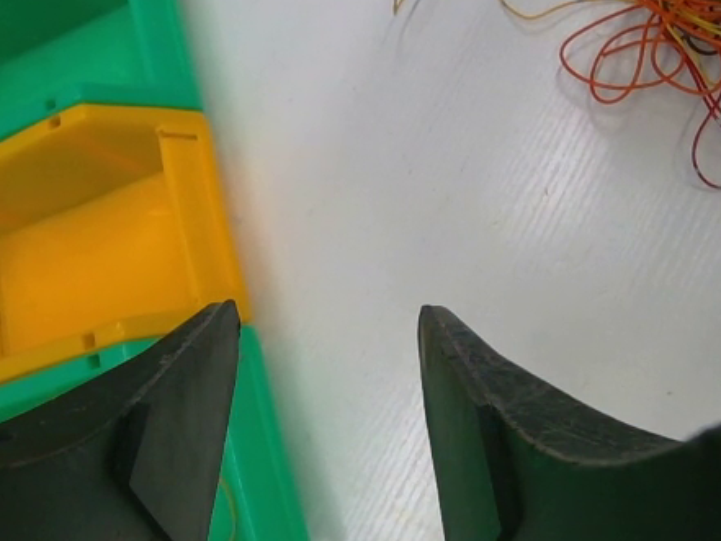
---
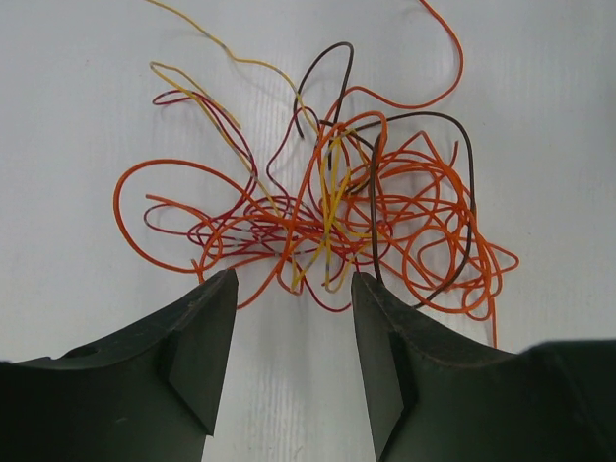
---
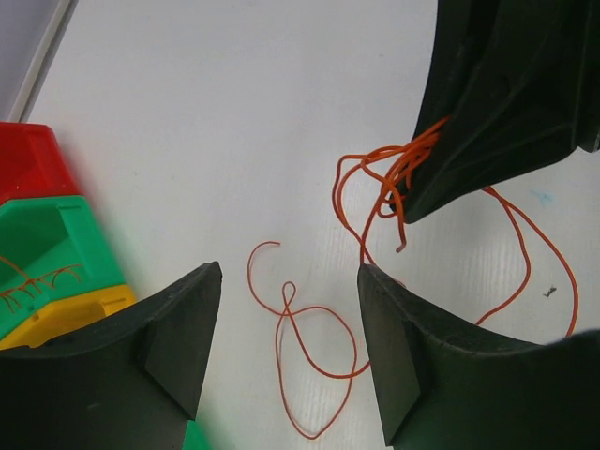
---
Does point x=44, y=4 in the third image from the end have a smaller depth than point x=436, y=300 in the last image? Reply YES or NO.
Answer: NO.
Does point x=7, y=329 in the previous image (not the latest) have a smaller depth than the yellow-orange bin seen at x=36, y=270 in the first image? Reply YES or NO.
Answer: YES.
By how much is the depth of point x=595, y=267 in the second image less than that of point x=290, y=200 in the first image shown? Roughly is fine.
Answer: 136 millimetres.
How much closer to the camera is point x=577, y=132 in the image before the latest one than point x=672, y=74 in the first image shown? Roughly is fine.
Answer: 84 millimetres.
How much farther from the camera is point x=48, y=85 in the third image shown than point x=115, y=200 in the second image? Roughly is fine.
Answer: 280 millimetres.
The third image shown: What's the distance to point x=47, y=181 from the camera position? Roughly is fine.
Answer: Approx. 388 millimetres.
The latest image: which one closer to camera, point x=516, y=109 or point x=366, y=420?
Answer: Point x=516, y=109.
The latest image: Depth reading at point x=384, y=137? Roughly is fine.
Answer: Approx. 373 millimetres.
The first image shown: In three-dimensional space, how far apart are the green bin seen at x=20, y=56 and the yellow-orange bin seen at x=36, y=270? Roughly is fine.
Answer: Approx. 149 millimetres.
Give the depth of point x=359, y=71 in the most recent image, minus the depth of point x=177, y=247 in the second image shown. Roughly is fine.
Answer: 182 millimetres.
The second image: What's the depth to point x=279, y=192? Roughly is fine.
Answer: Approx. 223 millimetres.
